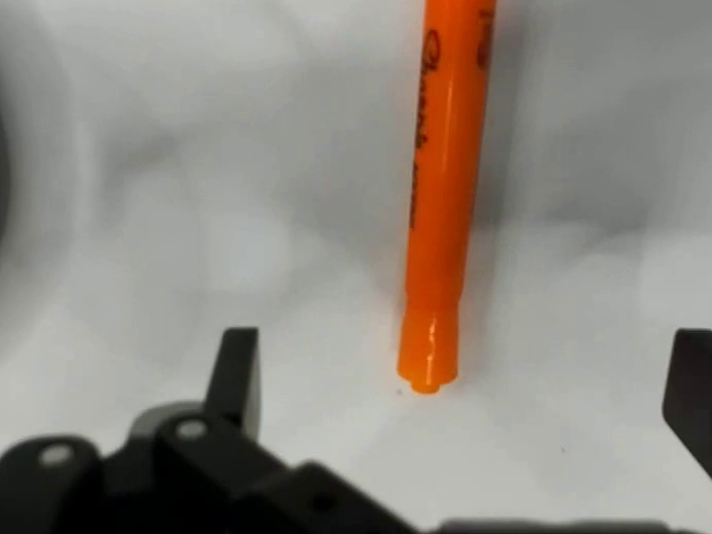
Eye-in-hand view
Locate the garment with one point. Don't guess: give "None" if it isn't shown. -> None
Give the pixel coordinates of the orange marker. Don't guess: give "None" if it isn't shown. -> <450, 135>
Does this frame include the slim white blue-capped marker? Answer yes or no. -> No.
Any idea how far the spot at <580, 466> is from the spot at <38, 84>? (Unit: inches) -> 8.3 inches.
